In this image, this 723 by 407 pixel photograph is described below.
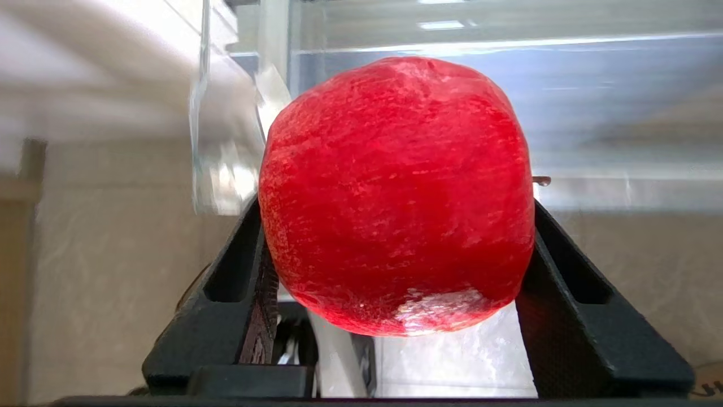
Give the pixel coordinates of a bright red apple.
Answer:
[395,195]

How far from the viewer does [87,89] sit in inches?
26.44

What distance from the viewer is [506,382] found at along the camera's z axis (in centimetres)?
104.7
